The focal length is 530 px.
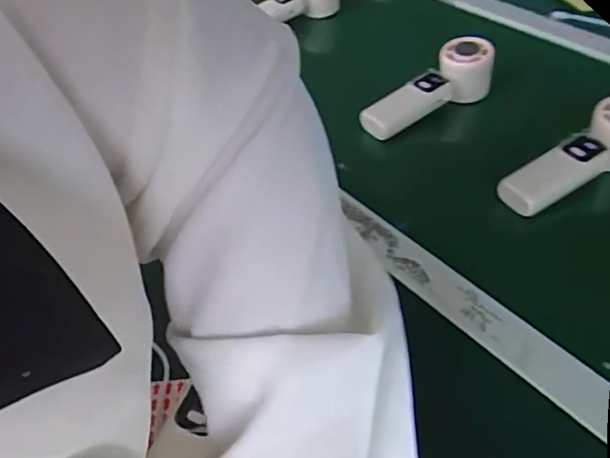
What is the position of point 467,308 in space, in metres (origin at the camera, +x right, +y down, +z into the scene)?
(0.130, 0.064, 0.421)

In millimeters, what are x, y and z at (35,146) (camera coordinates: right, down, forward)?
(-74, -23, 145)

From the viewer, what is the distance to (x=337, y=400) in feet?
0.630

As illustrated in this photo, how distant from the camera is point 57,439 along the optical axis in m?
0.136

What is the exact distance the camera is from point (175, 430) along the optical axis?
0.334 metres

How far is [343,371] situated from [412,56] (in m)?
0.836

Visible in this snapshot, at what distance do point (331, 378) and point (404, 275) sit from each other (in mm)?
269

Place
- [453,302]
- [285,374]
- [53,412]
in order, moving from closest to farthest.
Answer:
[53,412], [285,374], [453,302]

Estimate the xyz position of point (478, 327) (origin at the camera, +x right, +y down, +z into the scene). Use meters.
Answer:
(0.134, 0.076, 0.407)

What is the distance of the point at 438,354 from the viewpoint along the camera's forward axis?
24.83 inches

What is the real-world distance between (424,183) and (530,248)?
164mm

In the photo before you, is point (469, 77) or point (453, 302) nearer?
point (453, 302)

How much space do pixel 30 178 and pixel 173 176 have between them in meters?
0.050

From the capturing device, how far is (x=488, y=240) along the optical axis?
70.1 centimetres

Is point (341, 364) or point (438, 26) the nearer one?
point (341, 364)

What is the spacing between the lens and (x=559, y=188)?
0.483 meters

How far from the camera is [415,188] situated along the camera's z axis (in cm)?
68.4

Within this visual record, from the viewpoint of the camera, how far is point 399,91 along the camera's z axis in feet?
1.940

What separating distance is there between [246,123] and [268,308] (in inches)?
2.71

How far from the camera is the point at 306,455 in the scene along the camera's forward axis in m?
0.192

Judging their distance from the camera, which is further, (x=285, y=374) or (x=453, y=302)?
(x=453, y=302)

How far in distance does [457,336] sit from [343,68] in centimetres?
63.5

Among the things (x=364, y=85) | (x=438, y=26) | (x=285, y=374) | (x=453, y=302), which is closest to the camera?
(x=285, y=374)
